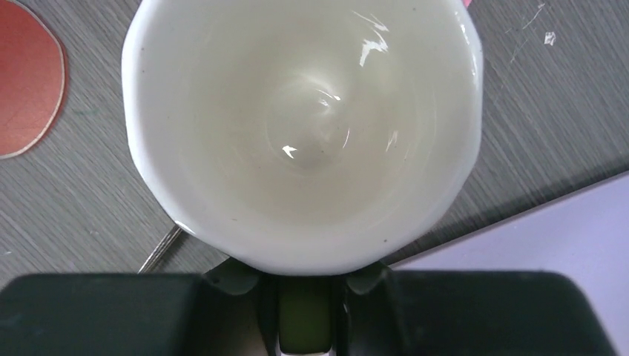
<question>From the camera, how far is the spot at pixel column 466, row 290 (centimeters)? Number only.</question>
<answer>3.3</answer>
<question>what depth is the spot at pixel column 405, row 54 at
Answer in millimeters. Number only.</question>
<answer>84</answer>
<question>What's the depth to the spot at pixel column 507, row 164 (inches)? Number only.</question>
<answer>7.8</answer>
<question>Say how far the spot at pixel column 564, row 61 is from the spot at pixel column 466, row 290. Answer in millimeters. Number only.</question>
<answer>229</answer>
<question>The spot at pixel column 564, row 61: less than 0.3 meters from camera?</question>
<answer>Yes.</answer>
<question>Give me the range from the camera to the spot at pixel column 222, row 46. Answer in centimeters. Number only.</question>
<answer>8.6</answer>
